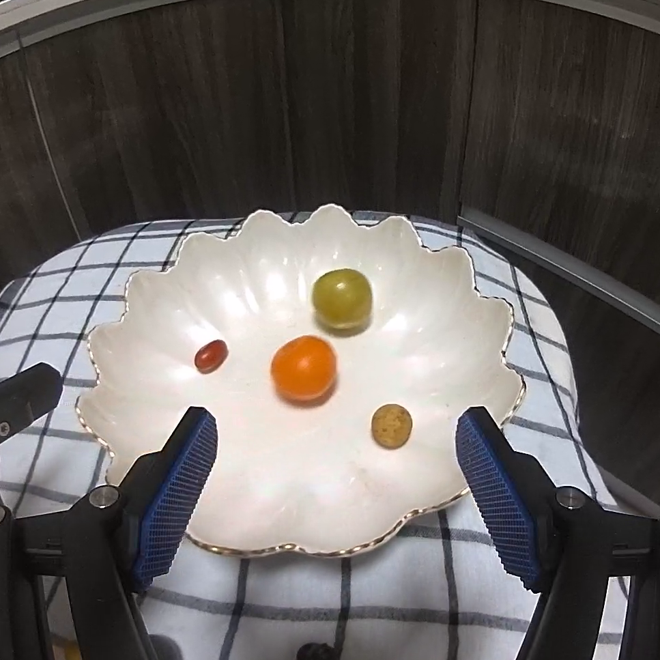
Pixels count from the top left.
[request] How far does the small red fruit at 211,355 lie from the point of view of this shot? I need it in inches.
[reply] 12.1 inches
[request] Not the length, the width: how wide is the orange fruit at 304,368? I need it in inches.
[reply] 1.7 inches
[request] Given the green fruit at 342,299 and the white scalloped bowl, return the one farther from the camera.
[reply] the green fruit
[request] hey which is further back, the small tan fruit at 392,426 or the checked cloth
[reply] the small tan fruit
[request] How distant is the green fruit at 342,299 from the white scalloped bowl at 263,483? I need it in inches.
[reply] 5.7 inches
